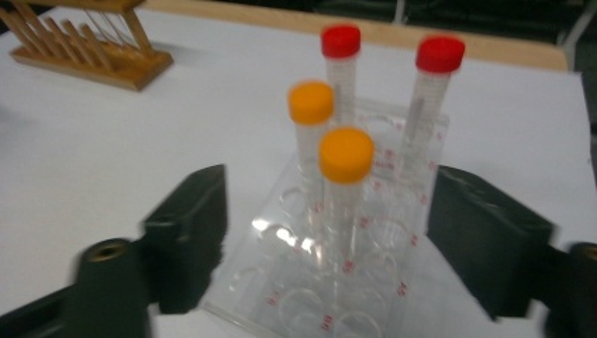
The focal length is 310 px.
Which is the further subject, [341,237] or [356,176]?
[341,237]

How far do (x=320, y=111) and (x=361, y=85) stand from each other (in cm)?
22.0

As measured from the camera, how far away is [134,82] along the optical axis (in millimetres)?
354

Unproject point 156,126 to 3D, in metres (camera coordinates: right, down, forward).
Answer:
(-0.148, -0.046, 0.321)

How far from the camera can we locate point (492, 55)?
380mm

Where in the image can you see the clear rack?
(296,296)

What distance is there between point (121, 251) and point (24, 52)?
530mm

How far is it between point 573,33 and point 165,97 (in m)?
1.650

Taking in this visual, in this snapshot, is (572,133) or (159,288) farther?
(572,133)

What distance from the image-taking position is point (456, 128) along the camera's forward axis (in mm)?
280

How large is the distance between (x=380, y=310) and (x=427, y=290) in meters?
0.086

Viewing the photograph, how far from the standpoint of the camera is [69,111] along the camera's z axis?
0.352m

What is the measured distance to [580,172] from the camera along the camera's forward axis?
0.237 meters

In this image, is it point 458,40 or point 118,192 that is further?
point 118,192

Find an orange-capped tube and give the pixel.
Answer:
(345, 152)

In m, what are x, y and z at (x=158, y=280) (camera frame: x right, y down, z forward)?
(-0.033, 0.026, 0.071)

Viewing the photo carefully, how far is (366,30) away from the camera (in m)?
0.448

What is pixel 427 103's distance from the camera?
0.160 m

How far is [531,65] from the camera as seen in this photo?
359 millimetres
